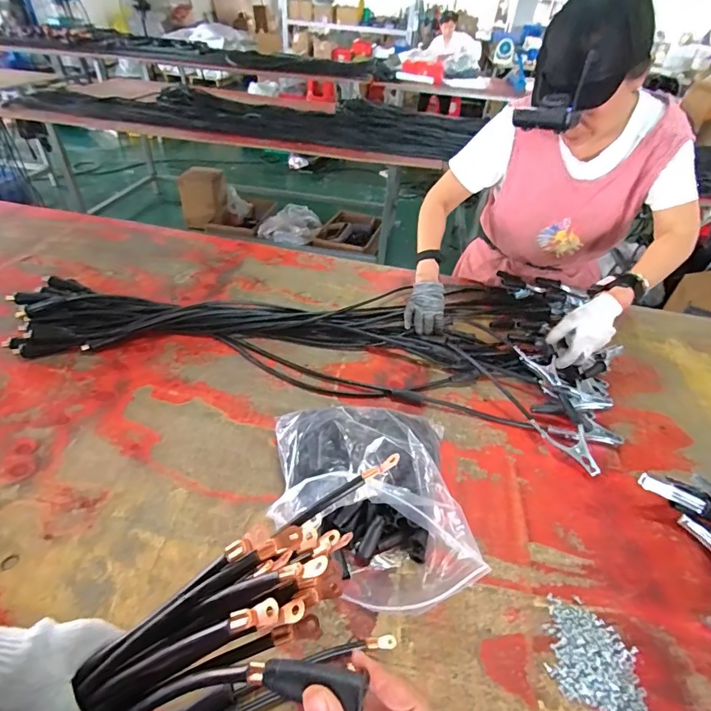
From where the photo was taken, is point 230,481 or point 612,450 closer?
point 230,481

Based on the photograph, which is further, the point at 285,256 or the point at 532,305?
the point at 285,256

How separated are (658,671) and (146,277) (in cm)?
127.7

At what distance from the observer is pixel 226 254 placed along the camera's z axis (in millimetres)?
1249

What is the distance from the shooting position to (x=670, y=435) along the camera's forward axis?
0.82 meters

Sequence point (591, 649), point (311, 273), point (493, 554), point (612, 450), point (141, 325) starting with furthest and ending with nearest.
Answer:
point (311, 273) → point (141, 325) → point (612, 450) → point (493, 554) → point (591, 649)

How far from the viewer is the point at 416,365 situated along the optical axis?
93.9 centimetres

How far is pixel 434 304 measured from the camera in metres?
0.95

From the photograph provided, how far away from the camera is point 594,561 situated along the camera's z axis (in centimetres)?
61.8

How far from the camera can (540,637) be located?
1.757ft

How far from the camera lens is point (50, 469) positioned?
2.218 ft

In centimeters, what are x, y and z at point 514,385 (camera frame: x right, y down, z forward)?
(33.7, 6.3, 88.8)

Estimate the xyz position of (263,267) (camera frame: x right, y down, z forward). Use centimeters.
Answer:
(-26.5, -25.3, 121.0)

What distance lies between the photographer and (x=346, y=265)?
1237mm

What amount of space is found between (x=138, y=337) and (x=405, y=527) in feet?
2.32

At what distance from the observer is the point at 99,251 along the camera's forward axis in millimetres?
1230

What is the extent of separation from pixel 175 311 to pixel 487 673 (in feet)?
2.85

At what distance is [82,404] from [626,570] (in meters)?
0.95

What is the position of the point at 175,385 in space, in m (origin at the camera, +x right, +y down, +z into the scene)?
(-0.357, 0.060, 0.832)

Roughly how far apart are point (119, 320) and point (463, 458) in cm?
78.8

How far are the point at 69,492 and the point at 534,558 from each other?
2.340 feet

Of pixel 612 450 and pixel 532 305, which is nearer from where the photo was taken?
pixel 612 450

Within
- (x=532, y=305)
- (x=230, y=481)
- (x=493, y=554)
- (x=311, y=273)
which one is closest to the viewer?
(x=493, y=554)
